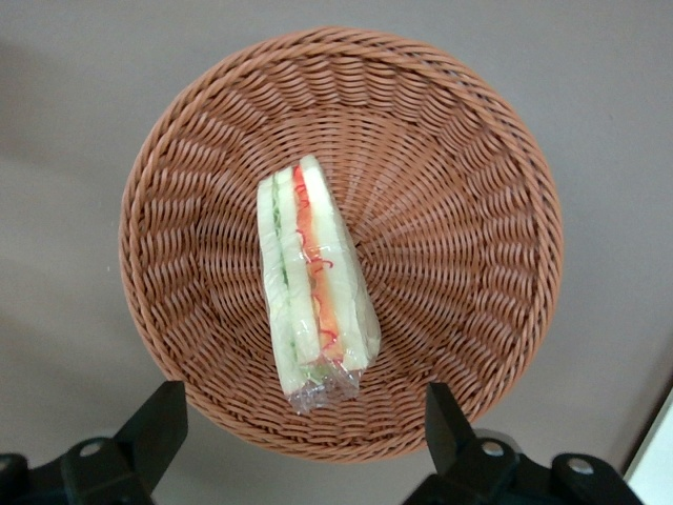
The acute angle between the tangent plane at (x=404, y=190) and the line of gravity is 86°.
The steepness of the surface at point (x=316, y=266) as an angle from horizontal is 42°.
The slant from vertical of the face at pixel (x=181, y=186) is 30°.
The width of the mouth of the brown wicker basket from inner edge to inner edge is 27.2cm.
